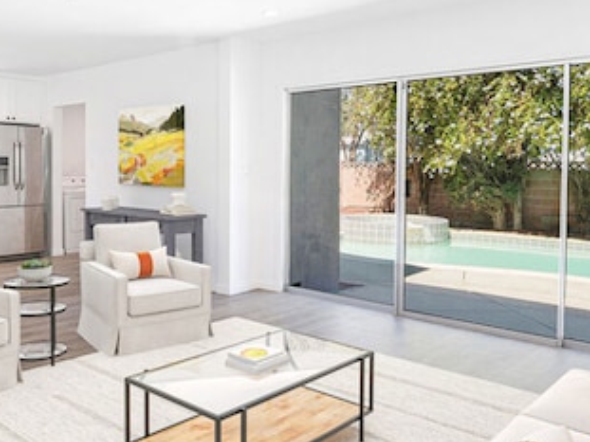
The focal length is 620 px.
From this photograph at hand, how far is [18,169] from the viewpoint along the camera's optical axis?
7614 millimetres

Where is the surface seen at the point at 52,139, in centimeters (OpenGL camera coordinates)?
(-333, 112, -801)

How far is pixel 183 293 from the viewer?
14.0 feet

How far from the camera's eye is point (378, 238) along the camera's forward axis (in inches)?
225

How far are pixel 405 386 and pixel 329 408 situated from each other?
0.87 m

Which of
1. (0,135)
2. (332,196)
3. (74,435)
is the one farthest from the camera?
(0,135)

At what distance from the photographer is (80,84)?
749 centimetres

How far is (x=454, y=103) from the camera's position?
518 centimetres

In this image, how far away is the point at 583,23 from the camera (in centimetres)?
450

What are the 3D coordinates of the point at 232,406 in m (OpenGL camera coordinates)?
(-0.25, -0.71, -2.42)

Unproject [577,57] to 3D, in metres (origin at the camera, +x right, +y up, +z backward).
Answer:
(1.91, 1.14, -4.55)

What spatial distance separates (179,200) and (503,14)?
327 cm

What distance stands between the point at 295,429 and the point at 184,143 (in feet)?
13.4

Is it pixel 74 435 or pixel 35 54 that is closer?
pixel 74 435

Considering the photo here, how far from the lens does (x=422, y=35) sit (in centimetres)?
519

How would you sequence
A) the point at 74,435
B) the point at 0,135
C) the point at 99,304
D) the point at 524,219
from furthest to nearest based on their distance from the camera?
the point at 0,135 > the point at 524,219 > the point at 99,304 > the point at 74,435

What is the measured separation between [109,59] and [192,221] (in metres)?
2.36

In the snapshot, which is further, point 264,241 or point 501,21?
point 264,241

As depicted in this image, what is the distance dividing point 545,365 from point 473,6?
8.68ft

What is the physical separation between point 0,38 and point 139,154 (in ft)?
6.20

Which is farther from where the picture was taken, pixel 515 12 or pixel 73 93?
pixel 73 93

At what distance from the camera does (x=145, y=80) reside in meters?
6.71

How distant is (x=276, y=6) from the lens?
4783 millimetres
